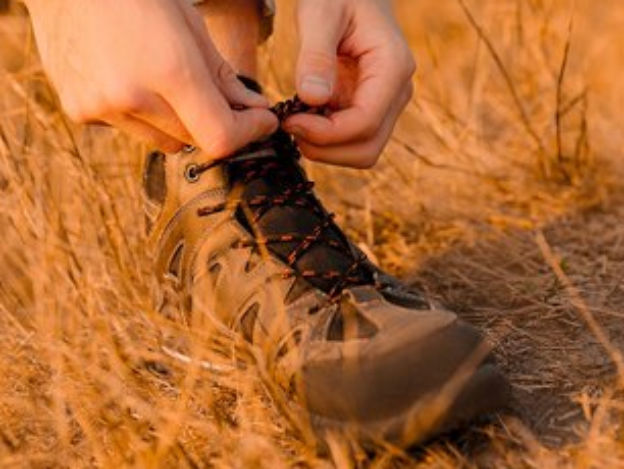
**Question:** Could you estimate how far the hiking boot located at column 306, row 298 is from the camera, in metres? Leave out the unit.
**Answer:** 1.043

